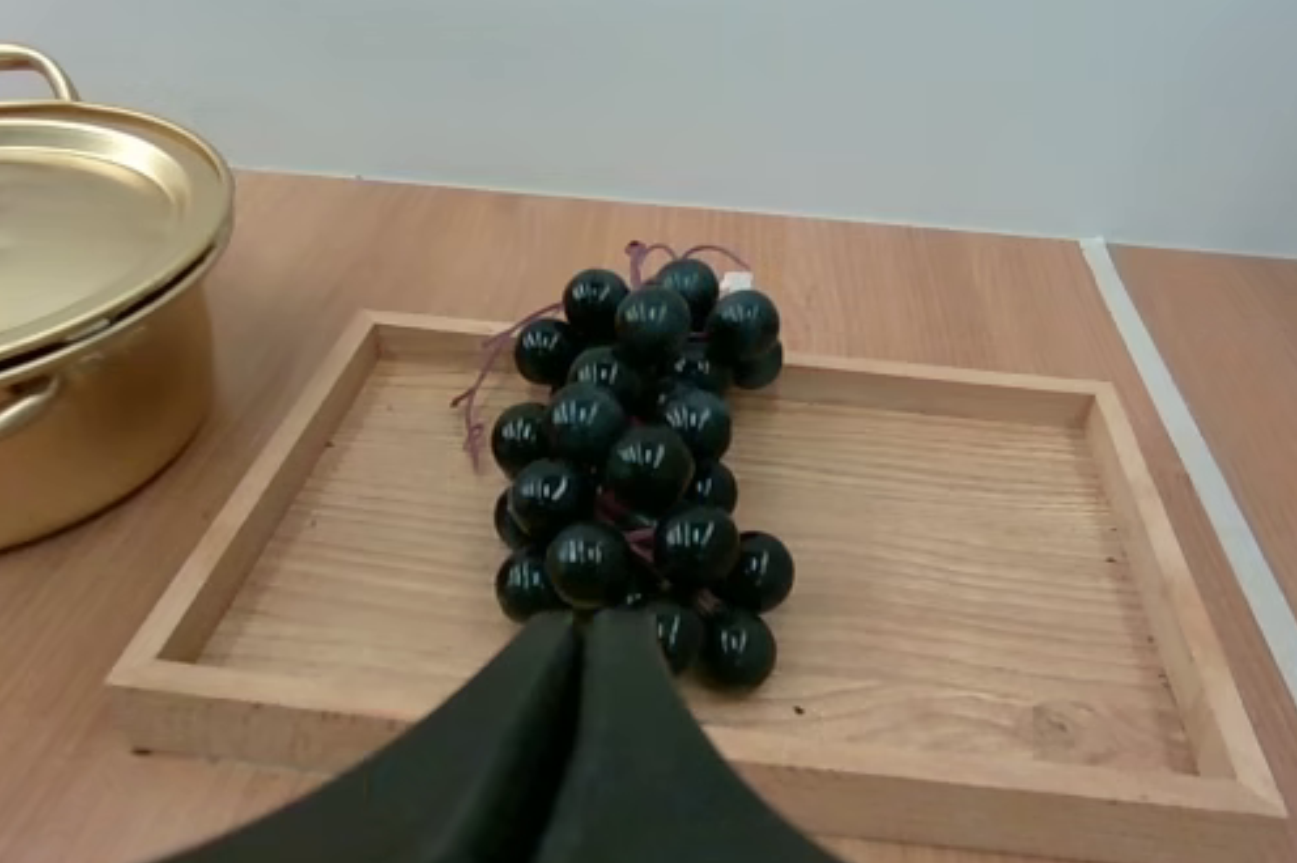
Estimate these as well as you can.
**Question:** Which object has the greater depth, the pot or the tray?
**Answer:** the pot

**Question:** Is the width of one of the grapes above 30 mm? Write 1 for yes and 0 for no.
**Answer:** 0

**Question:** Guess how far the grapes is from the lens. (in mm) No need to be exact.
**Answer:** ~249 mm

